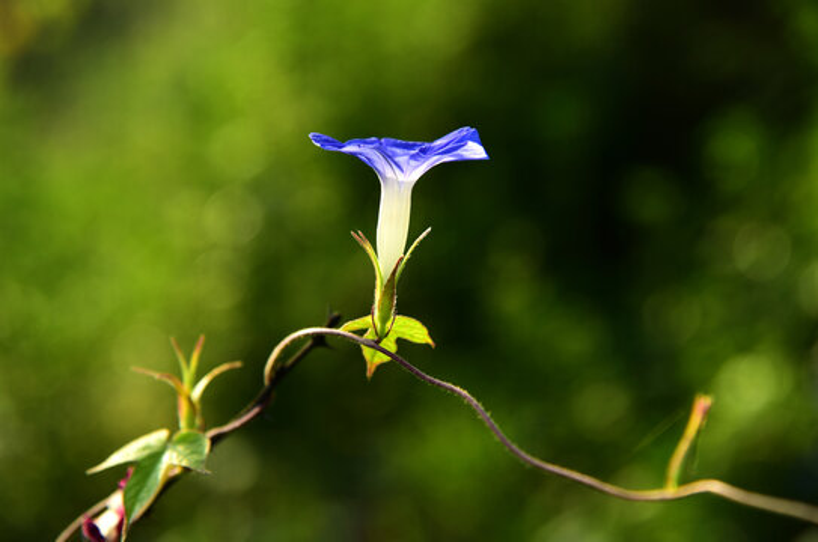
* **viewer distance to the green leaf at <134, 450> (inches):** 9.5
